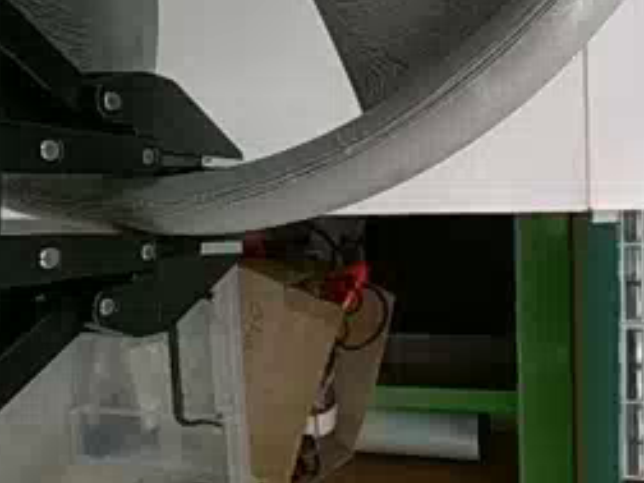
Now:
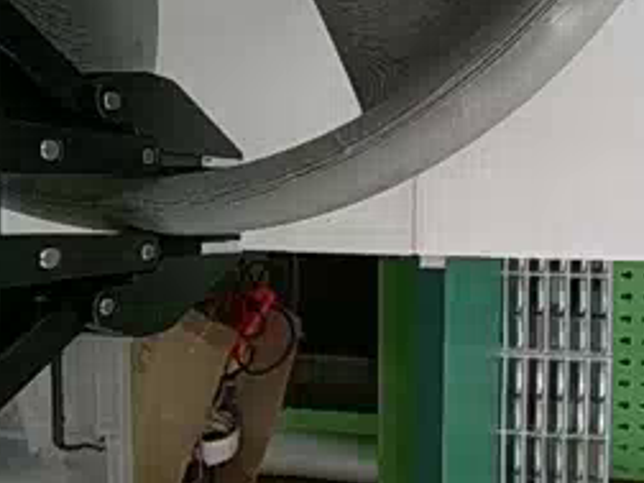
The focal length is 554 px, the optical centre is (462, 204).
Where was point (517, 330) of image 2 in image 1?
hidden
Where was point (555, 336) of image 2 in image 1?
[633, 305]
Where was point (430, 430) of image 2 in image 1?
[609, 382]
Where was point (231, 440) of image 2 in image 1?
[329, 416]
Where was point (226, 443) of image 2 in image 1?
[325, 418]
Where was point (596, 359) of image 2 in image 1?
out of view
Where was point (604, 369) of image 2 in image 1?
out of view
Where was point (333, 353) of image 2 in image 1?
[402, 332]
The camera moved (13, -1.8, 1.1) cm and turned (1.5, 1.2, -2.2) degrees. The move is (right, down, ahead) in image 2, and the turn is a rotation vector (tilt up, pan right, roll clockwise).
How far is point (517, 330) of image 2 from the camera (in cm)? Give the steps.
In image 1: hidden, so can't triangulate
Depth ≈ 115.1 cm
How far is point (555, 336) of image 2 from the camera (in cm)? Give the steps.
In image 1: (633, 305)
Lens distortion: small
Corrected for the turn = (633, 305) rotated by (-1.5, -1.2, 2.2) degrees = (617, 326)
Shift in x = 617 - 555 = 62 px
Pixels from centre = 617 - 462 = 155 px
Depth = (focal length × move right - pixels from centre × move ahead) / shift = (554 × 13 - 155 × 1.1) / 62 = (7202 - 170.5) / 62 = 7031.5 / 62 = 113.4 cm
